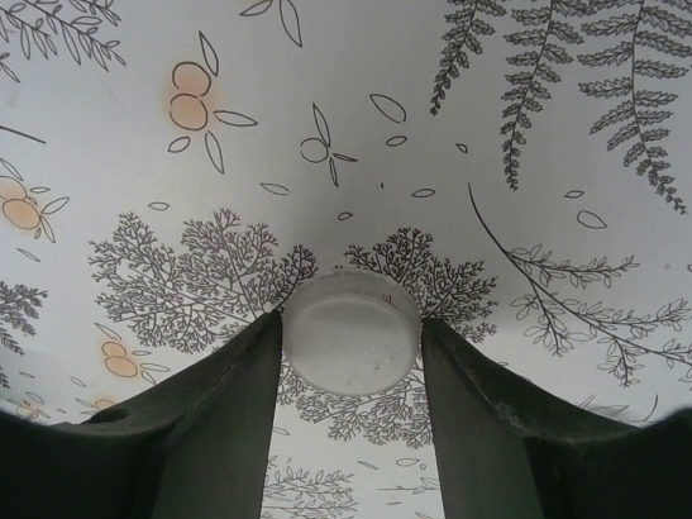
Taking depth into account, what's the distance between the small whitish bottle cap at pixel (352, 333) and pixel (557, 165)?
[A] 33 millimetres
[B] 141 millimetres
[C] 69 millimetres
C
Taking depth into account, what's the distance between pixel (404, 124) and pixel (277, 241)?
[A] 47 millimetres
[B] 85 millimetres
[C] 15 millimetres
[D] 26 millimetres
A
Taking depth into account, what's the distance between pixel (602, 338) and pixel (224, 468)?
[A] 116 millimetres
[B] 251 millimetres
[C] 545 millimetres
A
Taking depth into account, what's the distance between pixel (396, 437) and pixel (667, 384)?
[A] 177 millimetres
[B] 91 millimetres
B
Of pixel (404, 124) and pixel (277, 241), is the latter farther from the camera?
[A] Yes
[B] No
A
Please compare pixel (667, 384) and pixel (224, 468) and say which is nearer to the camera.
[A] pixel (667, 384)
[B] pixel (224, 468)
B
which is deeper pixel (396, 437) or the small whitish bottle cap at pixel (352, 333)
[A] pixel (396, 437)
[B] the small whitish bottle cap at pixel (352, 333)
A
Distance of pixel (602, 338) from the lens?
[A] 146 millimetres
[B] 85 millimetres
A
